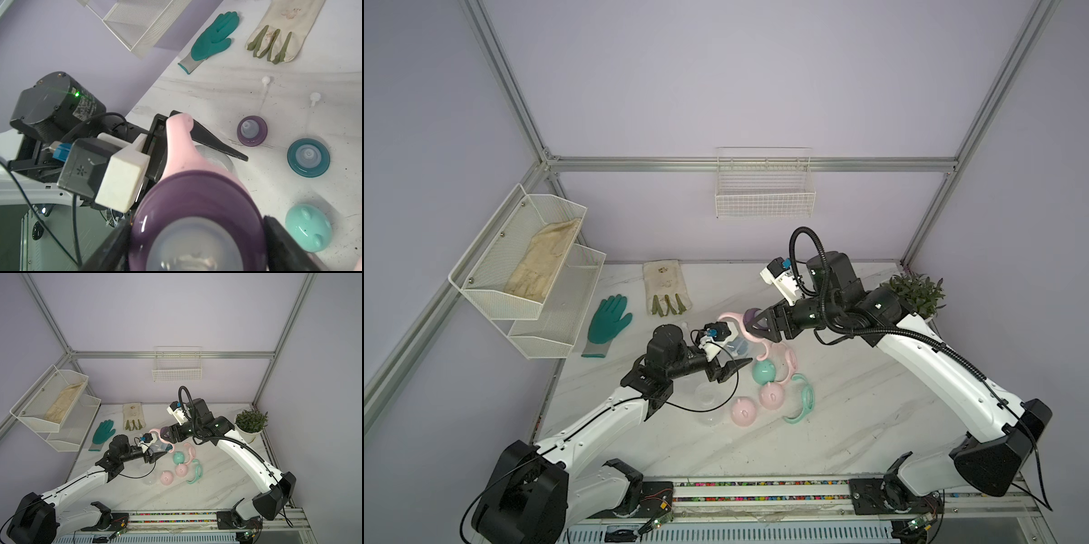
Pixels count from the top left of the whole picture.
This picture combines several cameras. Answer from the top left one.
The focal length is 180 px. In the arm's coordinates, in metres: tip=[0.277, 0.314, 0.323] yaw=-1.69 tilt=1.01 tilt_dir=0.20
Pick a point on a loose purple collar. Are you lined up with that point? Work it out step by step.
Loose purple collar: pixel (252, 131)
Going straight down, the gripper lands at: (197, 229)
Error right in the image ≈ -0.006 m, after correcting for the viewing angle (in raw pixels, the point is right of the landing spot)
Error up in the image ≈ 0.170 m
Image right, in the arm's axes = (cos(yaw), sin(yaw)) = (cos(-1.69), sin(-1.69)) = (-0.119, -0.993)
Image up, in the arm's axes = (-sin(yaw), cos(yaw)) = (0.993, -0.119)
Move = error right × image right + error up × image up = -0.006 × (-0.119, -0.993) + 0.170 × (0.993, -0.119) = (0.170, -0.014) m
Target = tip + move = (0.277, 0.314) + (0.170, -0.014) = (0.447, 0.300) m
Distance to move = √(0.170² + (-0.014)²) = 0.171 m
Lined up (within 0.02 m)? 0.171 ≥ 0.02, so no
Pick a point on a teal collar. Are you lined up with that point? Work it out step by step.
Teal collar: pixel (308, 157)
Going straight down, the gripper lands at: (197, 229)
Error right in the image ≈ 0.083 m
Error up in the image ≈ 0.103 m
Image right, in the arm's axes = (cos(yaw), sin(yaw)) = (cos(-1.69), sin(-1.69)) = (-0.119, -0.993)
Image up, in the arm's axes = (-sin(yaw), cos(yaw)) = (0.993, -0.119)
Move = error right × image right + error up × image up = 0.083 × (-0.119, -0.993) + 0.103 × (0.993, -0.119) = (0.092, -0.095) m
Target = tip + move = (0.277, 0.314) + (0.092, -0.095) = (0.369, 0.219) m
Distance to move = √(0.092² + (-0.095)²) = 0.132 m
Lined up (within 0.02 m)? 0.132 ≥ 0.02, so no
